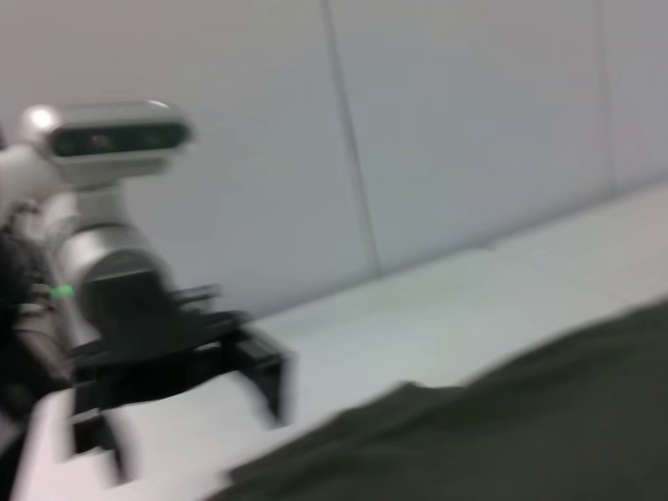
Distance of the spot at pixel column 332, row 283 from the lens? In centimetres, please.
~87.9 cm
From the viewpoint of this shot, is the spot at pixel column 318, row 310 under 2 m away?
yes
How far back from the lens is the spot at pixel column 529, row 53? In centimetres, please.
~86.9 cm
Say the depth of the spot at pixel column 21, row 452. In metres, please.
~0.658 m
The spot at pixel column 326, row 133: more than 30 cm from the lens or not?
yes
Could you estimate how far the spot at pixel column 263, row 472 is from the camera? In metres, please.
~0.505 m
